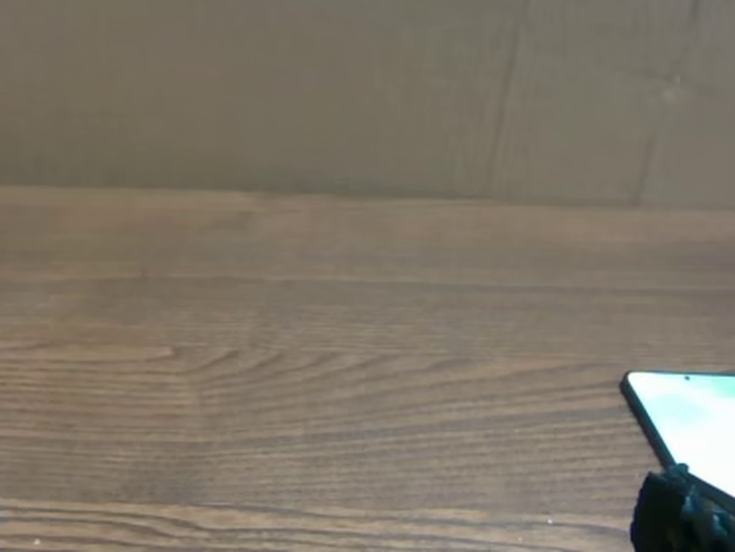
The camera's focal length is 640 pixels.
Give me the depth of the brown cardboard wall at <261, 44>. 55.9 centimetres
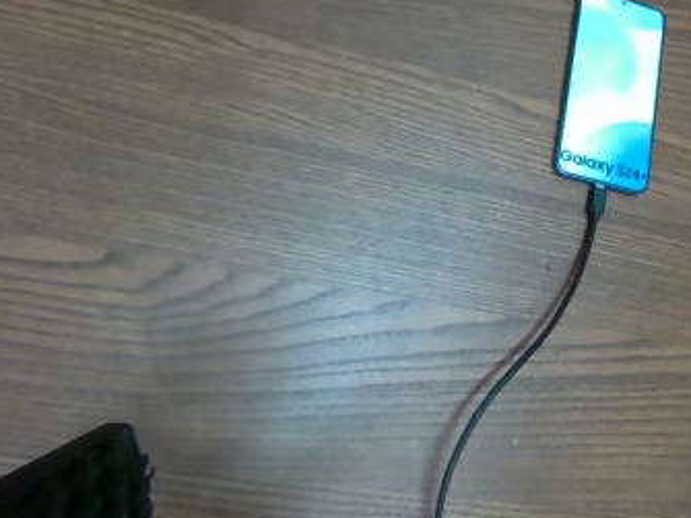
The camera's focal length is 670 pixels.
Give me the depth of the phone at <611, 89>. 47.7 centimetres
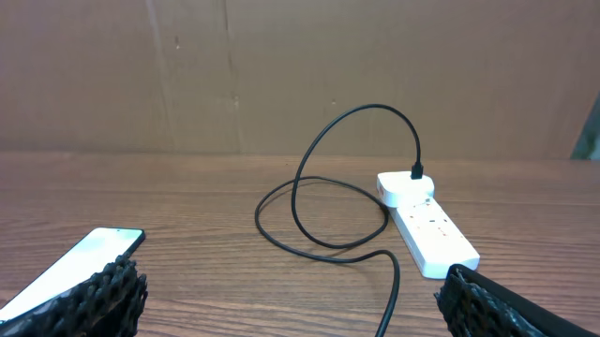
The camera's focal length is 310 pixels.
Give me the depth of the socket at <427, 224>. 37.2 centimetres
